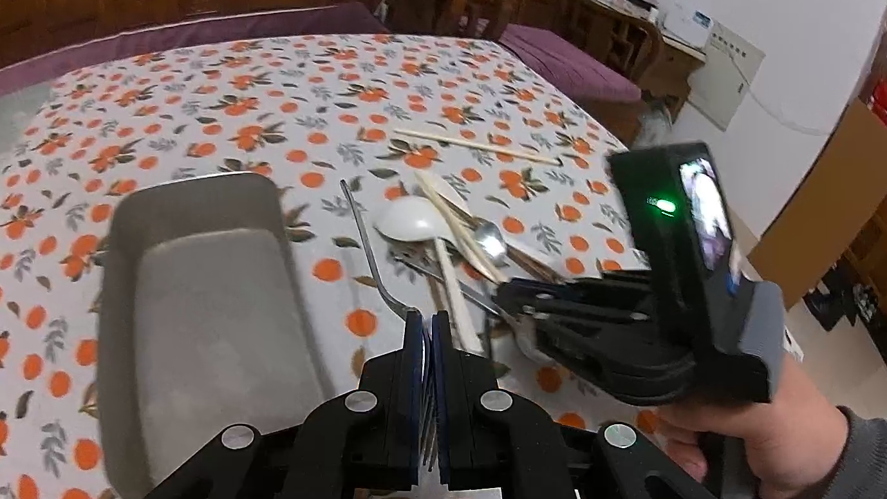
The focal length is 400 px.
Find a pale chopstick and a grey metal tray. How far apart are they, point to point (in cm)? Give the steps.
Pale chopstick: pixel (429, 136), depth: about 43.2 cm
Grey metal tray: pixel (204, 328), depth: about 22.0 cm
Offset in the image plane: about 22.0 cm
Depth offset = 43.2 - 22.0 = 21.2 cm
Distance = sqrt(offset in the image plane^2 + depth offset^2) = sqrt(22.0^2 + 21.2^2) = 30.6 cm
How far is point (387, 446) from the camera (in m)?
0.07
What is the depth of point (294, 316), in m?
0.24
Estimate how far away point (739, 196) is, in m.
1.38
